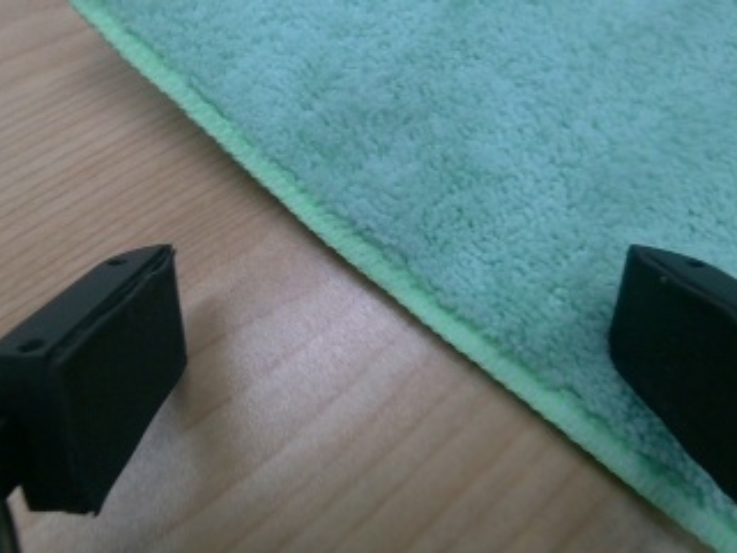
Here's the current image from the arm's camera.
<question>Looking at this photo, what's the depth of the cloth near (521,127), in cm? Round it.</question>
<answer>11 centimetres</answer>
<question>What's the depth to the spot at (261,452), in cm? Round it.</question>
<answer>10 centimetres</answer>
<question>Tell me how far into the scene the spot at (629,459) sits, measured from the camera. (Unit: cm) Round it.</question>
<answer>9 centimetres</answer>
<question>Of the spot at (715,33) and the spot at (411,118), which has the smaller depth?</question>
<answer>The spot at (411,118)</answer>
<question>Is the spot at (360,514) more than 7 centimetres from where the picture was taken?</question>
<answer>Yes</answer>
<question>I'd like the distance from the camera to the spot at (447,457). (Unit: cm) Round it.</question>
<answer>10 centimetres</answer>
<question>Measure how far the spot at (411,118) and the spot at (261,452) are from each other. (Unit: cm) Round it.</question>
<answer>8 centimetres</answer>
